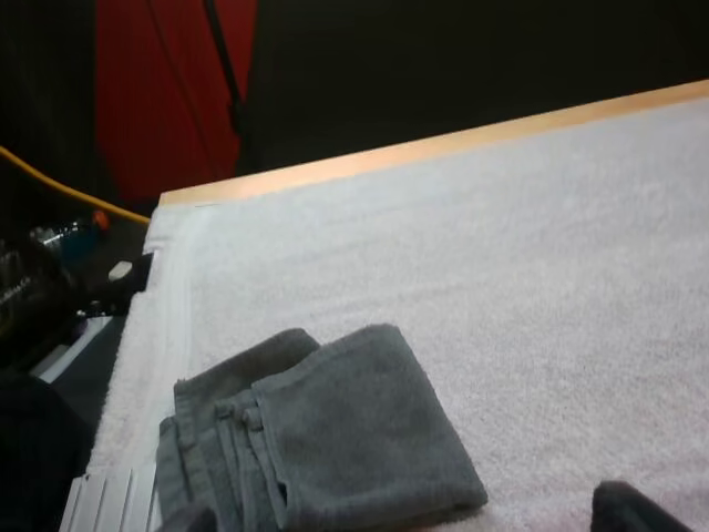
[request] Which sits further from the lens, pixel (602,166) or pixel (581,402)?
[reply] pixel (602,166)
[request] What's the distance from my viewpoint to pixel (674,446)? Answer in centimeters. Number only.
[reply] 38
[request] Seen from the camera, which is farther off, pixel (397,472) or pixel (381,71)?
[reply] pixel (381,71)
